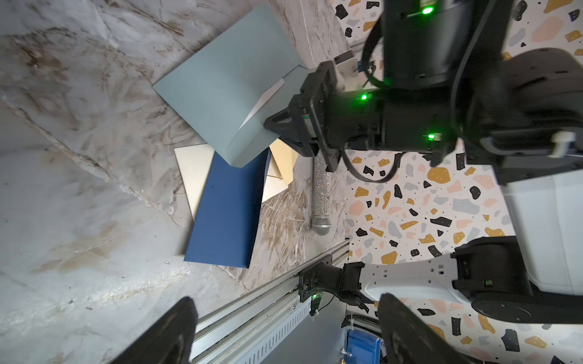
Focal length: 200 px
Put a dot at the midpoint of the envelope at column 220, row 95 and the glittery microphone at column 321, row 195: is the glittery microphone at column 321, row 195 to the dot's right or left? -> Right.
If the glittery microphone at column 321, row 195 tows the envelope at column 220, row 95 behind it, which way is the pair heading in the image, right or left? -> Right.
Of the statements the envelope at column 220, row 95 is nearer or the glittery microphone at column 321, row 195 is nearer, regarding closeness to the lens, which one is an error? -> The glittery microphone is nearer.
